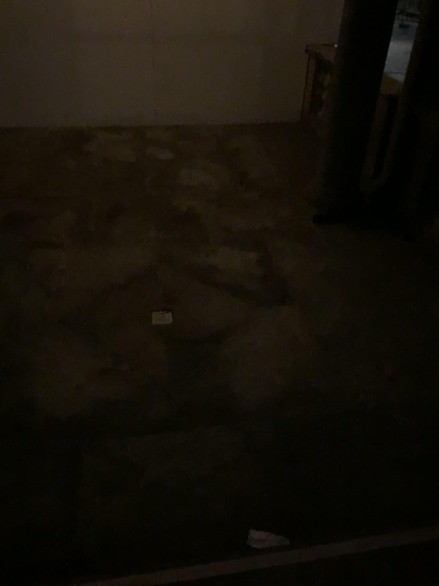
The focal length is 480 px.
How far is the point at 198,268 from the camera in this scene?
3.92 meters

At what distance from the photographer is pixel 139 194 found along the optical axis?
16.4 ft

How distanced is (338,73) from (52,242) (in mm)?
2772

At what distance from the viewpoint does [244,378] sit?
2938 millimetres

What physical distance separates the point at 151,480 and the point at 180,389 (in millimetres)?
614

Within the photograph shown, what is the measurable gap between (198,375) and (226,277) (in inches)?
43.0

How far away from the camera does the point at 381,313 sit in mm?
3486

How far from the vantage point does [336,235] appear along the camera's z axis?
444 centimetres

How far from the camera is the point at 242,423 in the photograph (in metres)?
2.65

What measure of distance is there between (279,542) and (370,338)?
1628mm

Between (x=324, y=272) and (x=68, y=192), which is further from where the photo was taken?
(x=68, y=192)

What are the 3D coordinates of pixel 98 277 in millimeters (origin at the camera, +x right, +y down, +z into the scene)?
(-933, -75, 3750)

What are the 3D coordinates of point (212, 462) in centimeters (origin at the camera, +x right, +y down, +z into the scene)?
(-3, 89, 245)

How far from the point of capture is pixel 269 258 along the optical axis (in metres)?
4.07

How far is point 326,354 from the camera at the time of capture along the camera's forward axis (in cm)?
314

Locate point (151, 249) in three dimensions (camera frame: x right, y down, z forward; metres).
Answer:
(-0.58, -0.32, 4.12)

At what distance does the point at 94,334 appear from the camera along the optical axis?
3205mm

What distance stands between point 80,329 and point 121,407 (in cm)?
76

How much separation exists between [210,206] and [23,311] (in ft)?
7.15
